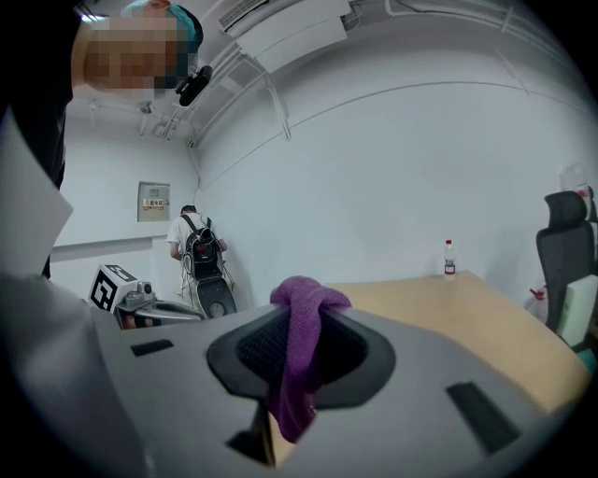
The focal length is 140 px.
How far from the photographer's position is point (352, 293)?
805mm

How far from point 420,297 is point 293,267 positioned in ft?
3.108

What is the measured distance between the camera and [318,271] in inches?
43.60

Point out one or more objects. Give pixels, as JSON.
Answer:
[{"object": "fuzzy fabric", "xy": [301, 344]}]

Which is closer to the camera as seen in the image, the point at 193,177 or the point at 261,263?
the point at 261,263

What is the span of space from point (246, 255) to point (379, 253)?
4.365 ft

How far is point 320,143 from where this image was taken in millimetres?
1004

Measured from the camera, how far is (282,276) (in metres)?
1.288

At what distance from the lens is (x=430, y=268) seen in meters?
0.713

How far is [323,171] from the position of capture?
101.9 centimetres

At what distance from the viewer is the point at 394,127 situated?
73.3 cm

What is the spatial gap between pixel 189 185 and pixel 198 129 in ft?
3.110

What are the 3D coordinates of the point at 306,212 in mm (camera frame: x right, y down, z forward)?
(30, -181, 1117)

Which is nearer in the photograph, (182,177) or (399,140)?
(399,140)

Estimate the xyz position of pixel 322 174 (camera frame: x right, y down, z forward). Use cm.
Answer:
(15.0, -46.7, 102.5)

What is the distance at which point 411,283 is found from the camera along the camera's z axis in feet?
2.337

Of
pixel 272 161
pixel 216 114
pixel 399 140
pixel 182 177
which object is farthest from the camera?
pixel 182 177

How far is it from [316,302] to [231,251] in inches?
71.99
